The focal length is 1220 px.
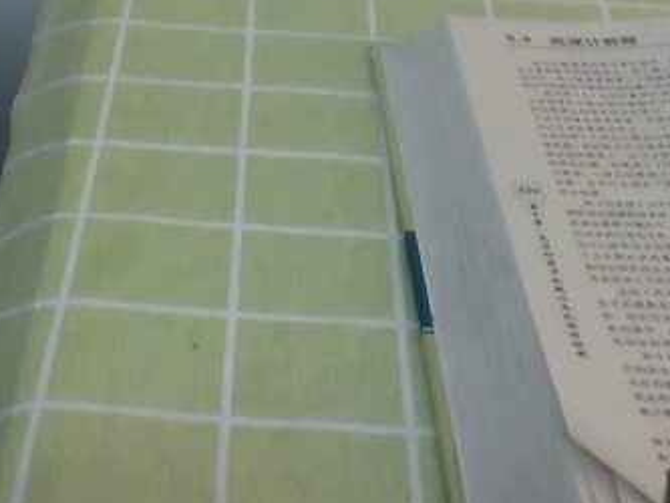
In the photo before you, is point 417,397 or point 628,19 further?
point 628,19

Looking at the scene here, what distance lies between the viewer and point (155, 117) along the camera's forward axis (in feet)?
1.39

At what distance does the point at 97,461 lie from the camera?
307 mm

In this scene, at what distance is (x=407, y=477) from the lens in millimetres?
315

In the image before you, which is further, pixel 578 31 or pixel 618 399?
pixel 578 31

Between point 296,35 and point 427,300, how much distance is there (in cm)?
15.8

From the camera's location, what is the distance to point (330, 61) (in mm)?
462

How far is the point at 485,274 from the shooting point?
0.35 metres

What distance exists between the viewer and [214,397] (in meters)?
0.33

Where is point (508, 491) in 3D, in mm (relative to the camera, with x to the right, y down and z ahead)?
(42, 58, 297)

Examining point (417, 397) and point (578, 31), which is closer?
point (417, 397)

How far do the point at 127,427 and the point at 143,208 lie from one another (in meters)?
0.09

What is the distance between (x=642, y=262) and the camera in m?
0.36

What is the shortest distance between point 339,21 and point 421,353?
184mm

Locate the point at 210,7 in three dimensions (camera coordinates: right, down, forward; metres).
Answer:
(-0.050, -0.097, 0.484)

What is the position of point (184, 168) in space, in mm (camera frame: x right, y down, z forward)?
(-50, -28, 403)

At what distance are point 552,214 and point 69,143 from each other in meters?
0.16

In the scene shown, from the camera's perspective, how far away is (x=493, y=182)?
1.255 ft

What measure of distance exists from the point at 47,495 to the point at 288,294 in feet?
0.32

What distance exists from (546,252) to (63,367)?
14.2 cm

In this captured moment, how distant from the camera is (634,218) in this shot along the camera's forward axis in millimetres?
376
